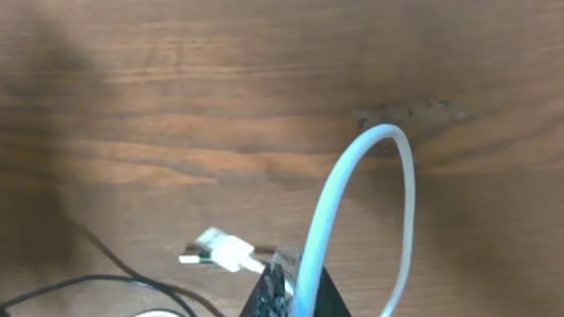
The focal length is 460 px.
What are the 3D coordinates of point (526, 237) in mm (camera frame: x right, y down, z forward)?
(167, 54, 311)

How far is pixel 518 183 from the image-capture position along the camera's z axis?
0.32m

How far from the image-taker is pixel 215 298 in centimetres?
30.1

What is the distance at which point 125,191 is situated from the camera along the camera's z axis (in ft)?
1.04

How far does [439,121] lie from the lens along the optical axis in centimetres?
33.1

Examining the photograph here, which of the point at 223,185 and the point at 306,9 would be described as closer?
the point at 223,185

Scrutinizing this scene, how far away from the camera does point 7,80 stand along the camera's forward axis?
338 mm

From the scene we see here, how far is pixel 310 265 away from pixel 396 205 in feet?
0.79

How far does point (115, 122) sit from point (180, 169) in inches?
2.36

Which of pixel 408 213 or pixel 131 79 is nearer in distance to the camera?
pixel 408 213

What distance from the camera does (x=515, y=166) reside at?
0.32 m

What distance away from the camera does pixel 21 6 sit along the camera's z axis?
353 millimetres

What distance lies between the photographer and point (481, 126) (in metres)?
0.33

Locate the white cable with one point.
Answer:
(343, 174)

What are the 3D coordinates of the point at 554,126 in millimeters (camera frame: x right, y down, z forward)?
(199, -23, 330)

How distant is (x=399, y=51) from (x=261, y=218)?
0.535 ft

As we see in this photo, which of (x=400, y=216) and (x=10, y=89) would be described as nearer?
(x=400, y=216)

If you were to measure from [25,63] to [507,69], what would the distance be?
1.196 ft
